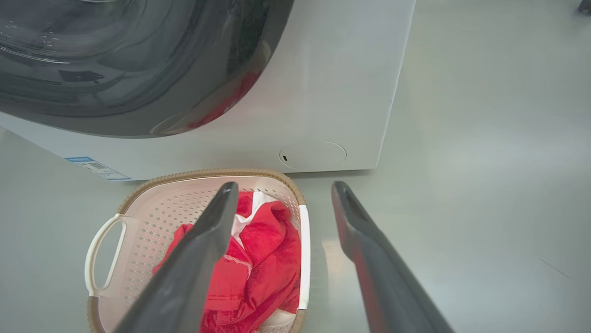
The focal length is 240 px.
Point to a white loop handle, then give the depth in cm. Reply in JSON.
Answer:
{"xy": [303, 251], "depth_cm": 25.2}

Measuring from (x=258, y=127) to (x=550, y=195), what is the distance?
491mm

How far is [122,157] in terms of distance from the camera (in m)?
0.441

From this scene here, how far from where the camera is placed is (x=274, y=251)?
0.345 metres

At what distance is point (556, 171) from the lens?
0.397m

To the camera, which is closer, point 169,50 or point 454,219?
point 169,50

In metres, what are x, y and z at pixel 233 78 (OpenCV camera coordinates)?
(-0.061, -0.087, 0.241)

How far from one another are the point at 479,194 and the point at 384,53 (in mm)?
320

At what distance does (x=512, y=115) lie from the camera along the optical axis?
473mm

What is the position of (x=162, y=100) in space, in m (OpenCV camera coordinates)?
(-0.149, -0.074, 0.269)

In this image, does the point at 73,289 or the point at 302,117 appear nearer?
the point at 302,117

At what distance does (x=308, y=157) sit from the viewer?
0.416 meters

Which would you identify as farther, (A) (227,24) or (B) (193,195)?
(B) (193,195)

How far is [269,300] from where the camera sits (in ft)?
1.018

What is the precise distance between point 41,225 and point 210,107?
2.330ft

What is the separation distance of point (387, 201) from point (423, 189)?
0.068 metres

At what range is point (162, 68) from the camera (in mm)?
242

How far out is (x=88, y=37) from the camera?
23.7cm
